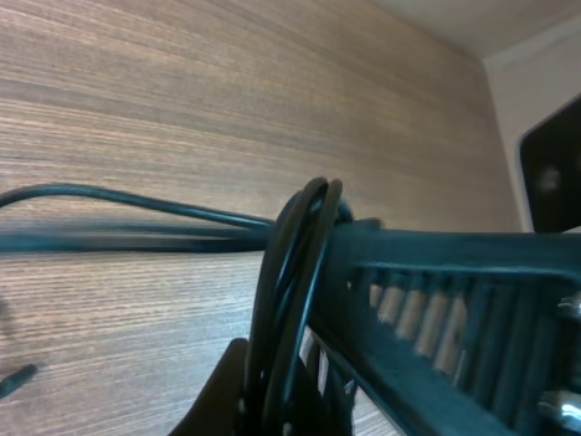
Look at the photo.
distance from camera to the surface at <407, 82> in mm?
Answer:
585
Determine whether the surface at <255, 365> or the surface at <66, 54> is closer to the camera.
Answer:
surface at <255, 365>
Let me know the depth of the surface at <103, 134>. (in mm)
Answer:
282
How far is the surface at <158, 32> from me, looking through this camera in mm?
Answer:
330
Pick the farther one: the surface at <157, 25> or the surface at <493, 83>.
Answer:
surface at <493, 83>
